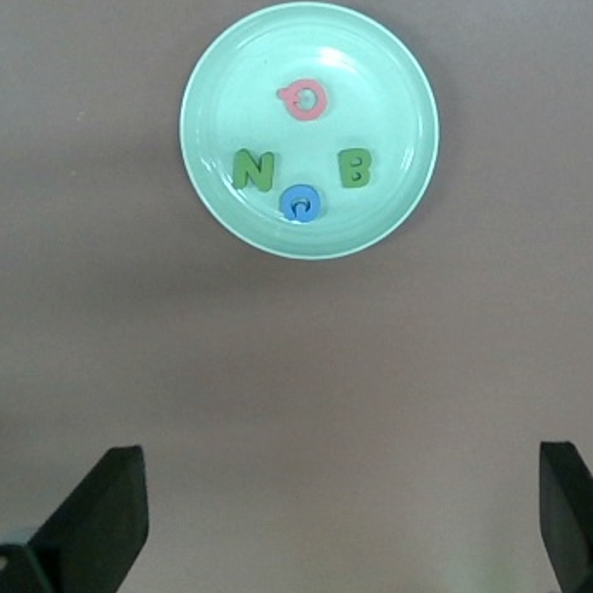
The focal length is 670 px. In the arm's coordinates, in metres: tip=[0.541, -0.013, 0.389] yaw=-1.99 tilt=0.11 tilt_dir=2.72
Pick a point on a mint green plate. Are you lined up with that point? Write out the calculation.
Mint green plate: pixel (307, 116)
Where the gripper would land: (368, 178)
Offset right in the image ≈ -0.047 m
Offset up in the image ≈ 0.050 m
Image right, in the arm's axes = (cos(yaw), sin(yaw)) = (cos(-1.99), sin(-1.99)) = (-0.407, -0.913)
Image up, in the arm's axes = (-sin(yaw), cos(yaw)) = (0.913, -0.407)
Move = offset right · image right + offset up · image up = -0.047 · (-0.407, -0.913) + 0.050 · (0.913, -0.407) = (0.065, 0.023) m
Goal = tip + move = (0.541, -0.013) + (0.065, 0.023) = (0.606, 0.010) m
Distance to move = √(0.065² + 0.023²) = 0.069 m
Lined up (within 0.02 m)? 0.069 ≥ 0.02, so no
